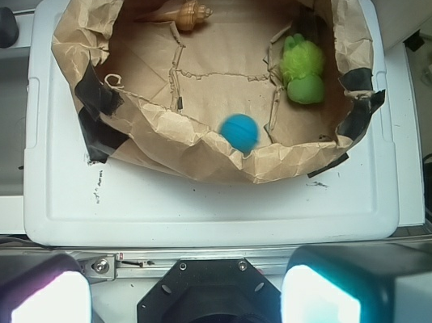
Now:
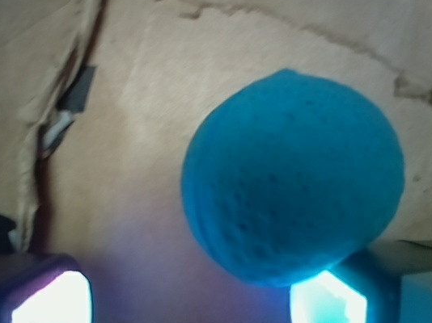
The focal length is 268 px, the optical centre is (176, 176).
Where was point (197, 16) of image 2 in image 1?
[200, 78]
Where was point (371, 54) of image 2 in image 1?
[240, 74]
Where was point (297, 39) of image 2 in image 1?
[224, 77]
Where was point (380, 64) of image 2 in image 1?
[243, 76]
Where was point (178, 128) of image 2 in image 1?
[206, 104]
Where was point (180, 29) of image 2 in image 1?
[198, 82]
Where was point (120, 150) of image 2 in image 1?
[195, 114]
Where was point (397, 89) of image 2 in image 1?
[248, 79]
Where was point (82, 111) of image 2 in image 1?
[181, 108]
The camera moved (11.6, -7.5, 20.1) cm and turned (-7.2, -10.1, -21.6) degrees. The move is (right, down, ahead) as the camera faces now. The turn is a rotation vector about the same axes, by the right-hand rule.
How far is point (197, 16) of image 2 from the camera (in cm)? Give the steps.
In image 1: (200, 78)
Lens distortion: too large to triangulate
Estimated depth ≈ 7.0 cm
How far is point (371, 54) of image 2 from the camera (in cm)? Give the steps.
In image 1: (240, 74)
Lens distortion: too large to triangulate
Estimated depth ≈ 6.2 cm
